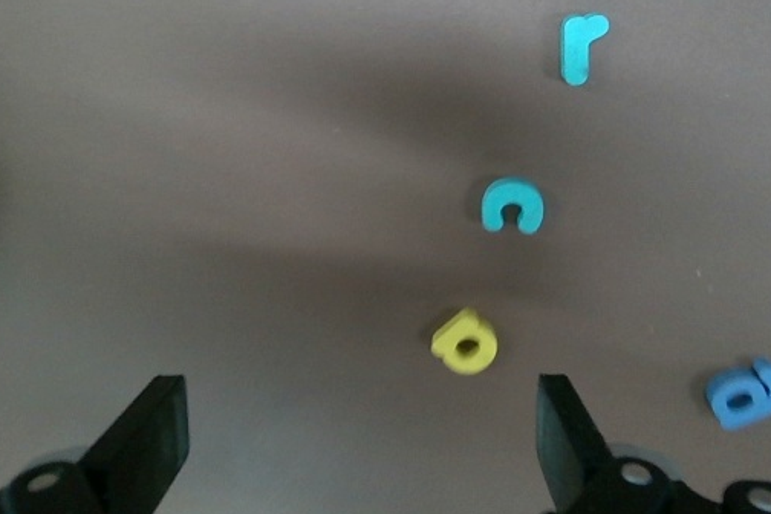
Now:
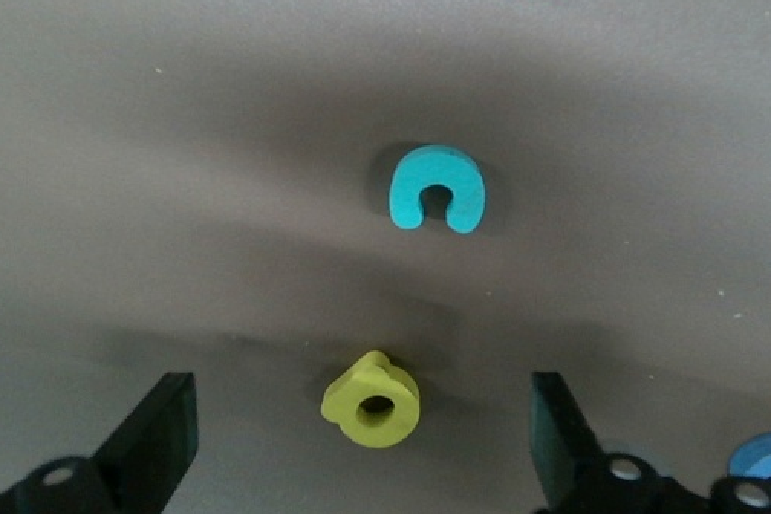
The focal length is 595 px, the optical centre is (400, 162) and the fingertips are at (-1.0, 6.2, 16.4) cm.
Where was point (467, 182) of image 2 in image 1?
[532, 202]
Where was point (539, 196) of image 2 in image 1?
[578, 210]
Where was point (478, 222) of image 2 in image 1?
[538, 227]
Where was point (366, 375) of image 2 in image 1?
[462, 324]
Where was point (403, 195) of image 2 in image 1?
[490, 209]
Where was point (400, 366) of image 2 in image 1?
[486, 318]
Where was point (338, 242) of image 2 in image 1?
[447, 237]
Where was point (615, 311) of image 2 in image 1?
[626, 287]
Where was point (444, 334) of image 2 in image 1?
[515, 298]
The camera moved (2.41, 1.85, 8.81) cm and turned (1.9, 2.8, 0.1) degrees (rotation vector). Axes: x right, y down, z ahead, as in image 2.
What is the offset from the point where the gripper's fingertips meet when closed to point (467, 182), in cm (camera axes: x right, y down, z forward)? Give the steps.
Match in image 1: (532, 202)
Lens distortion: small
Without the rotation = (532, 202) rotated by (-1.9, -2.8, -0.1) degrees = (502, 221)
Shift in y = 221 - 182 = 39 px
Pixels from centre = 221 - 162 = 59 px
Depth = (focal length * move down - pixels from centre * move ahead) / shift = (595 * 1.85 - 59 * 8.81) / 39 = (1100.75 - 519.79) / 39 = 580.96 / 39 = 14.9 cm
Right of the camera = (x - centre x) * depth / focal length = (467 - 400) * 14.9 / 595 = 1.7 cm
Down from the camera = (y - centre y) * depth / focal length = (182 - 162) * 14.9 / 595 = 0.5 cm
Offset = (right, down, depth) - fingertips = (1.7, 0.5, 14.9) - (-1.0, 6.2, 16.4) = (2.7, -5.7, -1.5) cm
Between the fingers? no
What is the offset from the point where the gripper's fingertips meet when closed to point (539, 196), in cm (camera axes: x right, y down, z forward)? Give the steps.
Match in image 1: (578, 210)
Lens distortion: small
Without the rotation = (578, 210) rotated by (-1.9, -2.8, -0.1) degrees = (547, 229)
Shift in y = 229 - 196 = 33 px
Pixels from centre = 229 - 162 = 67 px
Depth = (focal length * move down - pixels from centre * move ahead) / shift = (595 * 1.85 - 67 * 8.81) / 33 = (1100.75 - 590.27) / 33 = 510.48 / 33 = 15.5 cm
Right of the camera = (x - centre x) * depth / focal length = (539 - 400) * 15.5 / 595 = 3.6 cm
Down from the camera = (y - centre y) * depth / focal length = (196 - 162) * 15.5 / 595 = 0.9 cm
Offset = (right, down, depth) - fingertips = (3.6, 0.9, 15.5) - (-1.0, 6.2, 16.4) = (4.6, -5.3, -0.9) cm
Between the fingers? no
